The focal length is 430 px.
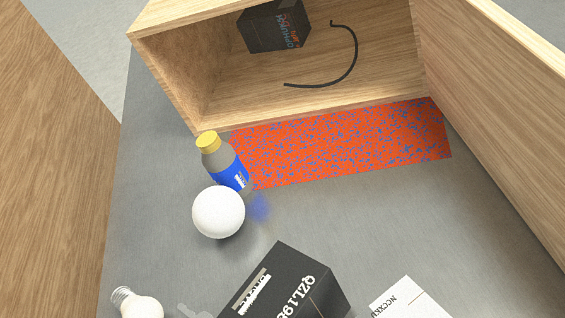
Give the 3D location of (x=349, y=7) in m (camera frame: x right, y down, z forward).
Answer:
(0.130, -0.297, 0.845)

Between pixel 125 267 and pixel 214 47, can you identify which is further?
pixel 214 47

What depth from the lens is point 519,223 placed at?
43.5 cm

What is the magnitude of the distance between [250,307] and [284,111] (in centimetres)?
36.7

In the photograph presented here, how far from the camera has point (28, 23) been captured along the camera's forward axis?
112.4 cm

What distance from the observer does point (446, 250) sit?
0.44 meters

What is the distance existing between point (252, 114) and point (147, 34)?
0.20 metres

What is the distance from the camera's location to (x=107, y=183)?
1.18 m

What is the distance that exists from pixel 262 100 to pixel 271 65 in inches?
3.98

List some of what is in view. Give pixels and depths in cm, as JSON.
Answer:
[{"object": "bulb", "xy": [135, 304], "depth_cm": 48.0}, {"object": "box", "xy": [274, 26], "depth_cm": 78.6}, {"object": "ball", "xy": [218, 212], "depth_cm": 51.7}]

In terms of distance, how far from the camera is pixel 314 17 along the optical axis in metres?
0.86

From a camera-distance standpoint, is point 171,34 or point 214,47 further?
point 214,47

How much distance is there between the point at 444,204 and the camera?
0.48 meters

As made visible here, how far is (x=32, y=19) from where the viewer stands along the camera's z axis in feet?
3.79

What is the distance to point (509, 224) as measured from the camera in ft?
1.44

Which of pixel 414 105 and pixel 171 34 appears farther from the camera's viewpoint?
pixel 171 34

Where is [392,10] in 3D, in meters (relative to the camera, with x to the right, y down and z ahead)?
(0.199, -0.268, 0.780)

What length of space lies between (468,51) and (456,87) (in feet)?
0.25
